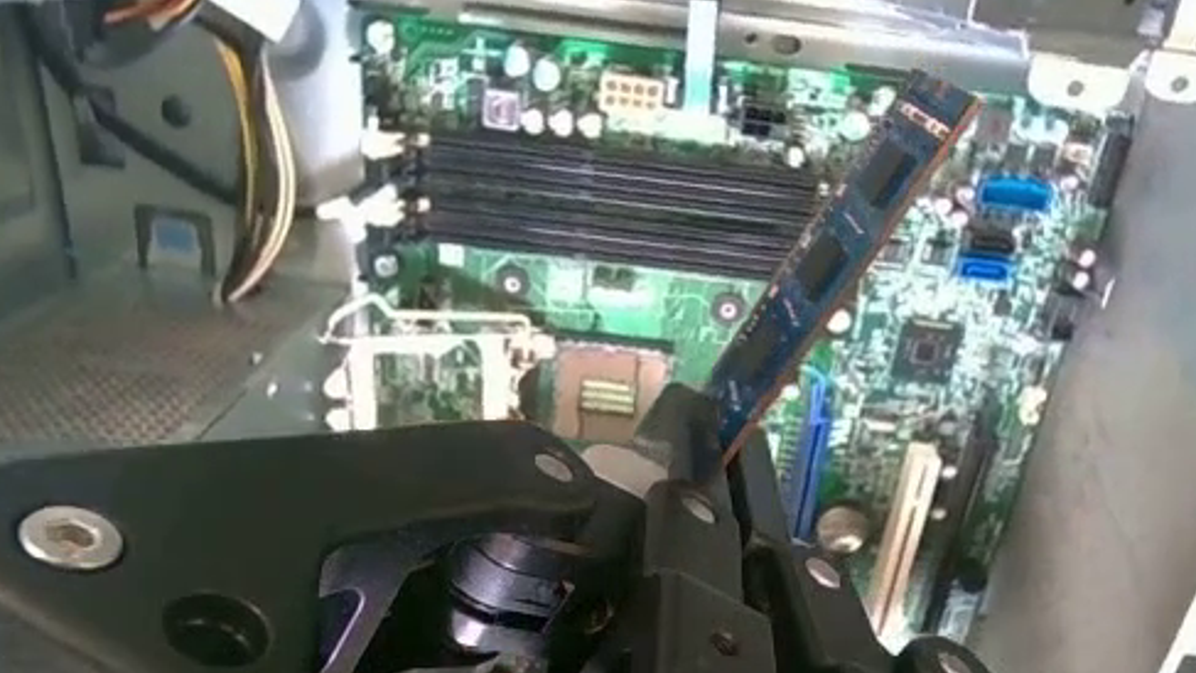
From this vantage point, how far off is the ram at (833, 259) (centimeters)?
The camera is 14.1 centimeters from the ram at (833, 259).
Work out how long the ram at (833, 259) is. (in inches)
I'd put the ram at (833, 259) at 2.3 inches.
